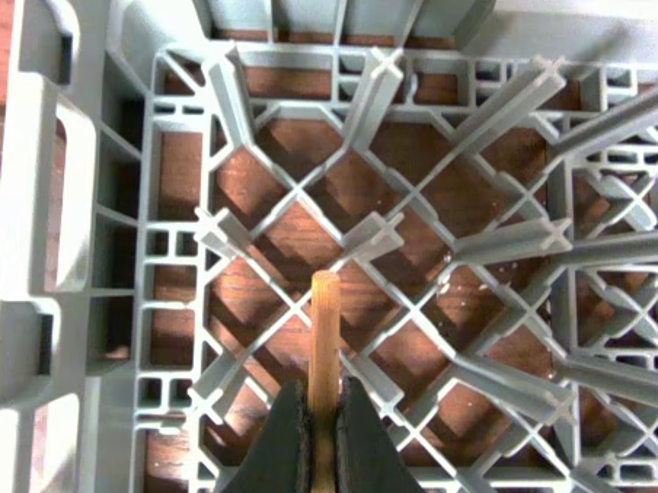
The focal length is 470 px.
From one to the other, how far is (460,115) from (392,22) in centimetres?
5.6

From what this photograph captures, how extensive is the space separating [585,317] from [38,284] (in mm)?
239

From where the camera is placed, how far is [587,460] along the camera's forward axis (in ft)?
0.711

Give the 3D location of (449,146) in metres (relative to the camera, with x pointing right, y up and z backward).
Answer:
(0.061, 0.051, -0.243)

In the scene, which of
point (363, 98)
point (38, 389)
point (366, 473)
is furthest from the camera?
point (363, 98)

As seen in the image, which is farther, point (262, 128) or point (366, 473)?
point (262, 128)

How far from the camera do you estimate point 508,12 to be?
7.63 inches

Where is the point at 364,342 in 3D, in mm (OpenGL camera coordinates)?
(17, -47, -233)

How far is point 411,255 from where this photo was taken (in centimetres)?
23.8

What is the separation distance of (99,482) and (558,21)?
25.8cm

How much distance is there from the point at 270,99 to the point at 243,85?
0.149 ft

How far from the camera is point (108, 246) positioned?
0.208 meters

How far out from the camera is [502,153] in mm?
246

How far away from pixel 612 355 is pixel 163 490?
0.219 metres

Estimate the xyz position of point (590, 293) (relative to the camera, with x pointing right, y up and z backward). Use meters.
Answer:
(0.132, -0.024, -0.242)

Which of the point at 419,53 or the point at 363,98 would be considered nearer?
the point at 363,98

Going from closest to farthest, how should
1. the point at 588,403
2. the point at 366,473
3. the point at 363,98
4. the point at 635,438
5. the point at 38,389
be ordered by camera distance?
the point at 366,473 < the point at 38,389 < the point at 363,98 < the point at 635,438 < the point at 588,403

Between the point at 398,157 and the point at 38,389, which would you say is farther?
the point at 398,157

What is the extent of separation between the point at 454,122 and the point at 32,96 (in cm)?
18.0

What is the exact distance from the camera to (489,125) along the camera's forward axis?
196 mm

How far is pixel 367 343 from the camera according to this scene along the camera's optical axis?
233 millimetres

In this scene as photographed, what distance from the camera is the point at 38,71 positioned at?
145 millimetres

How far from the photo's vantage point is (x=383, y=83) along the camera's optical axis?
0.162 metres
